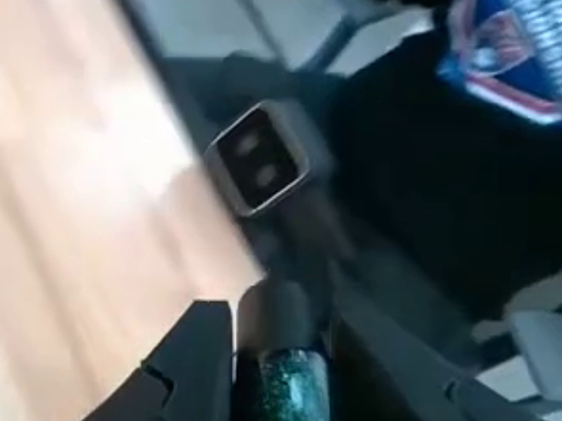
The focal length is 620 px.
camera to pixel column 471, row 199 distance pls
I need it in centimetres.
68.9cm.
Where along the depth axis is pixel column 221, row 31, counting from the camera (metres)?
2.017m.
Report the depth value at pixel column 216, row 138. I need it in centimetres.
31.2cm.
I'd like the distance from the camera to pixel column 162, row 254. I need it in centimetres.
26.7cm.
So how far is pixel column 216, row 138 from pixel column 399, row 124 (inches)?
17.9in.
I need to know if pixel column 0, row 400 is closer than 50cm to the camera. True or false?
True.
